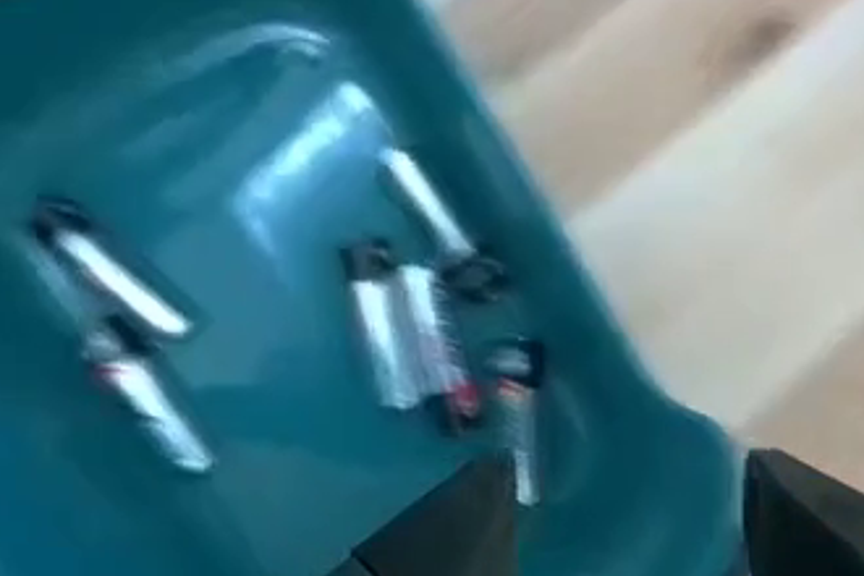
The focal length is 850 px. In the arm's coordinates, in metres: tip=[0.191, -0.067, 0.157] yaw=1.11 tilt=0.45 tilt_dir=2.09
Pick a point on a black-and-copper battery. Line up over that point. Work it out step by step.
Black-and-copper battery: pixel (443, 378)
Where the gripper would land: (452, 426)
Gap right in the image ≈ -0.003 m
Gap up in the image ≈ 0.014 m
Image right, in the arm's axes = (cos(yaw), sin(yaw)) = (cos(1.11), sin(1.11)) = (0.445, 0.896)
Image up, in the arm's axes = (-sin(yaw), cos(yaw)) = (-0.896, 0.445)
Move = gap right × image right + gap up × image up = -0.003 × (0.445, 0.896) + 0.014 × (-0.896, 0.445) = (-0.014, 0.004) m
New position = tip + move = (0.191, -0.067) + (-0.014, 0.004) = (0.177, -0.063) m
Distance to move = √((-0.014)² + 0.004²) = 0.015 m
Lined up already (within 0.02 m)? 0.015 < 0.02, so yes
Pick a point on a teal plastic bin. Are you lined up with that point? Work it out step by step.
Teal plastic bin: pixel (181, 82)
Where the gripper would land: (452, 426)
Gap right in the image ≈ -0.078 m
Gap up in the image ≈ 0.100 m
Image right, in the arm's axes = (cos(yaw), sin(yaw)) = (cos(1.11), sin(1.11)) = (0.445, 0.896)
Image up, in the arm's axes = (-sin(yaw), cos(yaw)) = (-0.896, 0.445)
Move = gap right × image right + gap up × image up = -0.078 × (0.445, 0.896) + 0.100 × (-0.896, 0.445) = (-0.124, -0.025) m
New position = tip + move = (0.191, -0.067) + (-0.124, -0.025) = (0.067, -0.092) m
Distance to move = √((-0.124)² + (-0.025)²) = 0.126 m
Lined up (within 0.02 m)? 0.126 ≥ 0.02, so no
